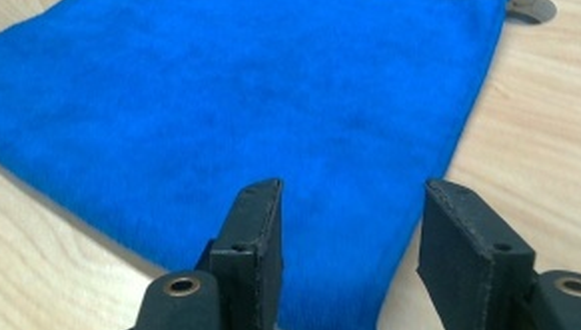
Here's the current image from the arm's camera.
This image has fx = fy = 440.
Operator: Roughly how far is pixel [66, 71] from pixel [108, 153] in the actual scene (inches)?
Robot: 3.4
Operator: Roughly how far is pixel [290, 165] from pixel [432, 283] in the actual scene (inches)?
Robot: 4.9
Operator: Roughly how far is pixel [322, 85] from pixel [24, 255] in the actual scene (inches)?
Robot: 6.6
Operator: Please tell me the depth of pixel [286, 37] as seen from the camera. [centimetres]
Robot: 28.5
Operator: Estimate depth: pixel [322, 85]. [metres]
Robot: 0.249
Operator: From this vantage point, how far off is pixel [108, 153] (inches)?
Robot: 8.9
